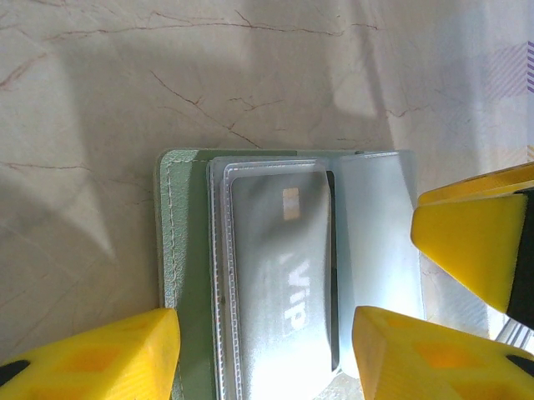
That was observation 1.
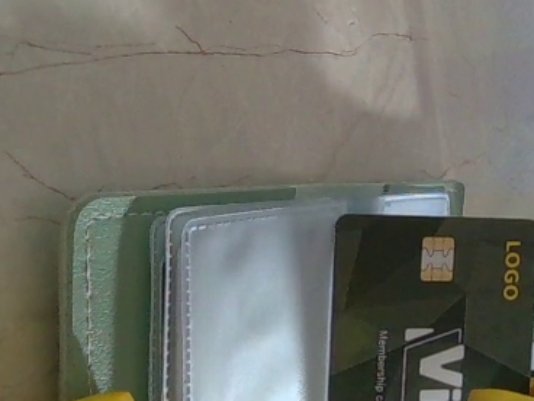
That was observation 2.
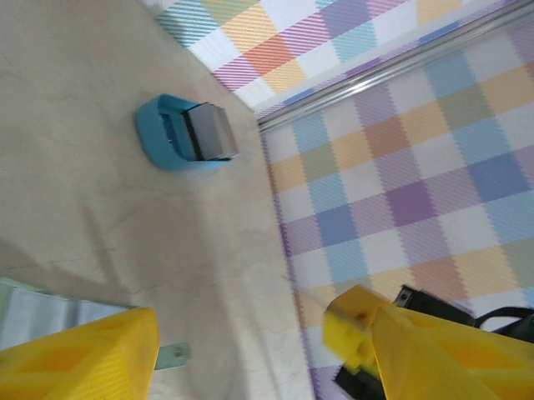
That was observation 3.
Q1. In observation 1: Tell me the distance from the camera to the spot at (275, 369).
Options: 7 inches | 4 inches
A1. 4 inches

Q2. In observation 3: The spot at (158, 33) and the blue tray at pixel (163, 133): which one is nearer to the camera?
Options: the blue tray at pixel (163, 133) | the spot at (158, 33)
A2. the blue tray at pixel (163, 133)

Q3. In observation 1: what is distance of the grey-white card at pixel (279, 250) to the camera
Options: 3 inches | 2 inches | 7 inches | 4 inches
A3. 4 inches

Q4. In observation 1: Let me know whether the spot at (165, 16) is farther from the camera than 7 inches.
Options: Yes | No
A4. No

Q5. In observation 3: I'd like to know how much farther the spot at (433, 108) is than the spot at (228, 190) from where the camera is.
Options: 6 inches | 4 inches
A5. 6 inches

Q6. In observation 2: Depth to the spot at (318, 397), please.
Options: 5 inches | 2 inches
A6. 5 inches

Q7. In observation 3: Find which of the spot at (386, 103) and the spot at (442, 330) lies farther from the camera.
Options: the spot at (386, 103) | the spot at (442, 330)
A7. the spot at (386, 103)

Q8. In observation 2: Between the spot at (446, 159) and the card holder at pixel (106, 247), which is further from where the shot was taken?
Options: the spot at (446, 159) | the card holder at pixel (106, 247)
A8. the spot at (446, 159)

